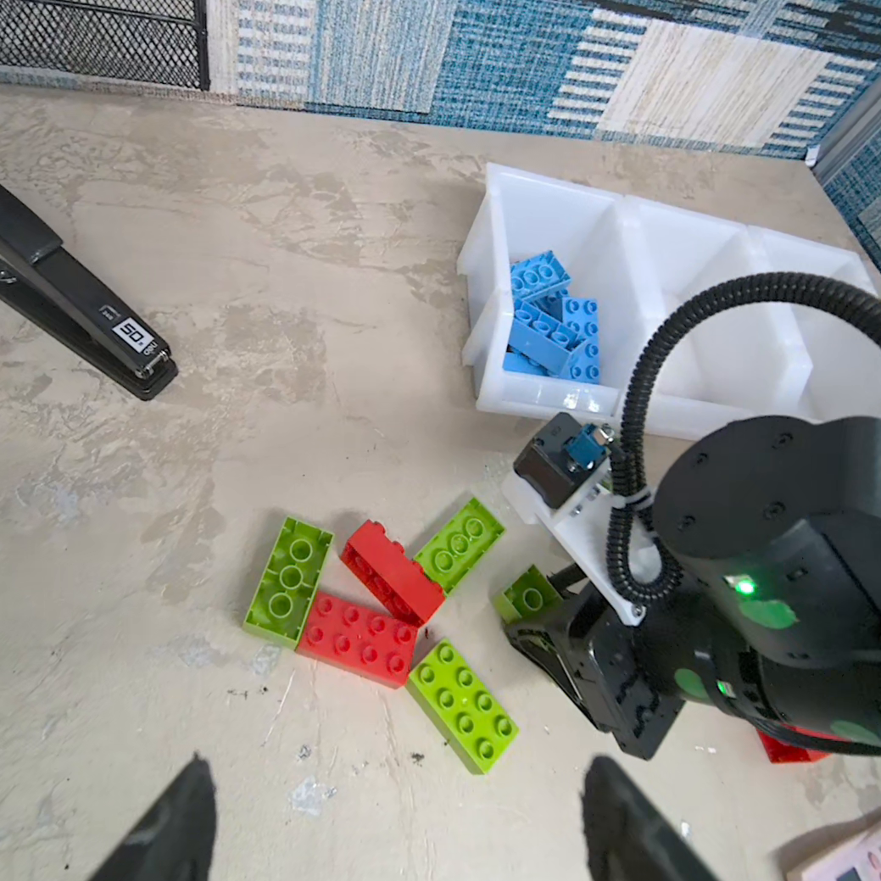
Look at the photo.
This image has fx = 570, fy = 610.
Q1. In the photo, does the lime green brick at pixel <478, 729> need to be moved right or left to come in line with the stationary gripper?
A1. left

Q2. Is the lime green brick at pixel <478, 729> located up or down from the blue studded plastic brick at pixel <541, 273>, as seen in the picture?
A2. down

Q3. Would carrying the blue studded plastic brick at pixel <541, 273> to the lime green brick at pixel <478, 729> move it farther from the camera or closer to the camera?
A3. closer

